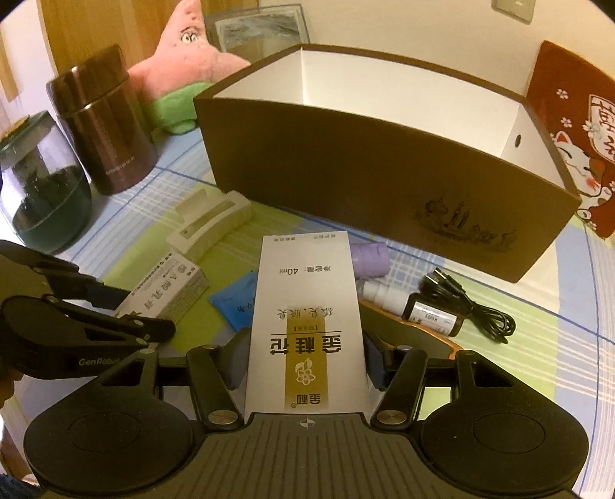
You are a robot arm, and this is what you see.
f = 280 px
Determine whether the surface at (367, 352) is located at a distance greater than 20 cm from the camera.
nope
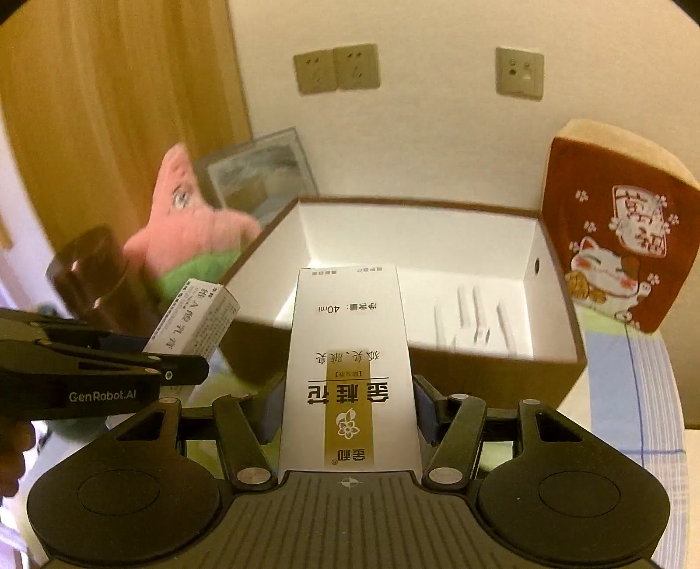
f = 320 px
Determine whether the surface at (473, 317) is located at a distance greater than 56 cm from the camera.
nope
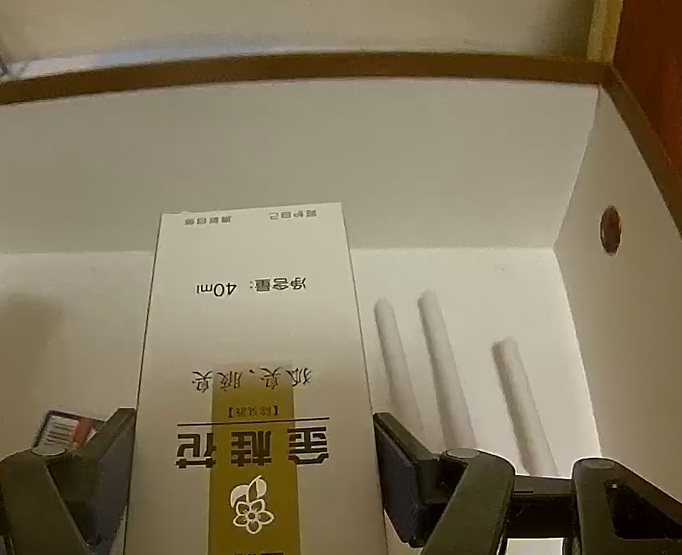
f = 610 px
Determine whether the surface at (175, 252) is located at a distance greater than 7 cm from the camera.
yep
